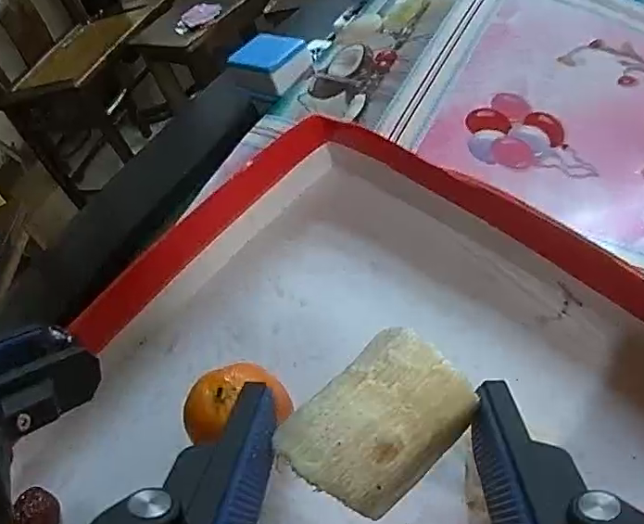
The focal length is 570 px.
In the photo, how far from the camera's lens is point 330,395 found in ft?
0.365

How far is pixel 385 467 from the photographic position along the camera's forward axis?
102mm

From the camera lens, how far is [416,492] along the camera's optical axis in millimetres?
166

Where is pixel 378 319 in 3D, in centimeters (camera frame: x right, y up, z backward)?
(2.1, -2.1, -20.9)

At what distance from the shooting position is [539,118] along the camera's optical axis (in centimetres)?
24.4

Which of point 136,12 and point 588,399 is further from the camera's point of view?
point 136,12

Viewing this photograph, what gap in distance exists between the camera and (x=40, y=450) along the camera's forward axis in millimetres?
217

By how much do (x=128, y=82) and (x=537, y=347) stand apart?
1.344 m

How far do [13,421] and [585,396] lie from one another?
0.567 feet

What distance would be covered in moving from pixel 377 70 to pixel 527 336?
0.159m

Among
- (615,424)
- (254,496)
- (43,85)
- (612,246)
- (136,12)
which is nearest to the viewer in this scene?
(254,496)

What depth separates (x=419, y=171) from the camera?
0.214 meters

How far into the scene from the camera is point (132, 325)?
231mm

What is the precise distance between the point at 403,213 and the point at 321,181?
0.045 m

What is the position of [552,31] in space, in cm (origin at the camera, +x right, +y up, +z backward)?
(11.5, 11.8, -25.6)

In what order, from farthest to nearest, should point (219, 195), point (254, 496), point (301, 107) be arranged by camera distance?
1. point (301, 107)
2. point (219, 195)
3. point (254, 496)

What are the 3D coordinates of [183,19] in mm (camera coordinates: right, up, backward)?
(-330, 554, -1209)

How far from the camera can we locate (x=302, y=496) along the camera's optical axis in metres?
0.176

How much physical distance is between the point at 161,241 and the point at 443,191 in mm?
114

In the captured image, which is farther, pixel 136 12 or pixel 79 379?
pixel 136 12

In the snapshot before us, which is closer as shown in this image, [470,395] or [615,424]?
[470,395]

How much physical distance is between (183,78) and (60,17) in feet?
1.569

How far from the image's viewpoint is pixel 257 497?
0.101 m
